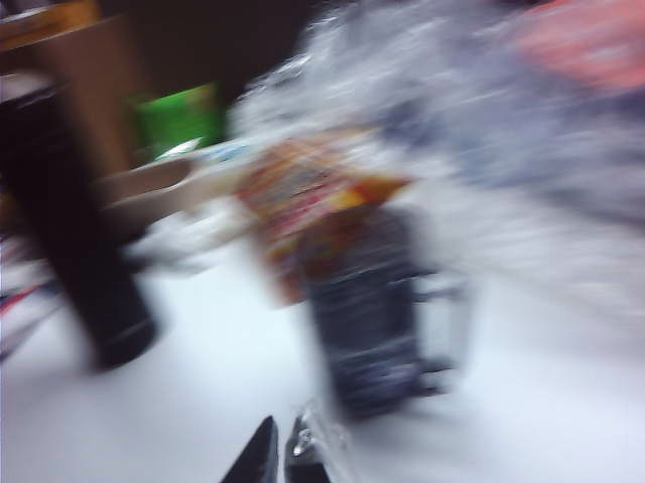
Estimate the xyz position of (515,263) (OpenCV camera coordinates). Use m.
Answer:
(0.139, 0.017, 0.342)

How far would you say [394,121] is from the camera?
40.4 cm

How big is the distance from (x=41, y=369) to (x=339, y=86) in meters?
0.357

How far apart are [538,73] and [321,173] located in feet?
0.604

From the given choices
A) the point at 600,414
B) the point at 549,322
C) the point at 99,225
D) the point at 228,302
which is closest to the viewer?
the point at 600,414

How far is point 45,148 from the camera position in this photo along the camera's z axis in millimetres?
291

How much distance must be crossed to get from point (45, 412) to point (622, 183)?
0.452 m

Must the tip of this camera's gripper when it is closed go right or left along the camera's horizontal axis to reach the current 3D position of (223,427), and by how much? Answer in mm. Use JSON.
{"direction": "left", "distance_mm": 56}

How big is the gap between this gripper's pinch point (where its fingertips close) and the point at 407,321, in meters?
0.151

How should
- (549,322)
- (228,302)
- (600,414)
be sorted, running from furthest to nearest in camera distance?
1. (228,302)
2. (549,322)
3. (600,414)

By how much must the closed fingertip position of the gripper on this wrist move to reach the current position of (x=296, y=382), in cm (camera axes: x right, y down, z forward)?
(-1.2, 5.6, 20.3)

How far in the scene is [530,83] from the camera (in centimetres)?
31.6

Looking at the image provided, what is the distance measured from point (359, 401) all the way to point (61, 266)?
22.4cm

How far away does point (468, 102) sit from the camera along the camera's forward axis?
0.343 meters

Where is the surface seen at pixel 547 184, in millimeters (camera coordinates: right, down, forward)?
(178, -45, 373)

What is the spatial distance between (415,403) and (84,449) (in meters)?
0.214

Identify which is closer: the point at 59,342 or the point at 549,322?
the point at 549,322

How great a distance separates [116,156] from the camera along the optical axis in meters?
0.674

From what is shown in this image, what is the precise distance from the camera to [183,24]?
0.807 meters

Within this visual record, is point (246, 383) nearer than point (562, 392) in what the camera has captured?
No

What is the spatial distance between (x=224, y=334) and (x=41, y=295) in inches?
9.27

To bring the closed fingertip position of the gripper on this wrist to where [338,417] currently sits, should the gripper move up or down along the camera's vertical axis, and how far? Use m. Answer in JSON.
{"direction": "down", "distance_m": 0.066}

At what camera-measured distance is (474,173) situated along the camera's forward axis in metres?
0.374

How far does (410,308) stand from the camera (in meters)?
0.235

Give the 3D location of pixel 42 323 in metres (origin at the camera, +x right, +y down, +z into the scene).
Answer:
(-0.276, 0.081, 0.445)

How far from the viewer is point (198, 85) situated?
0.866 meters

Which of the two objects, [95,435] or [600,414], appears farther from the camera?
[95,435]
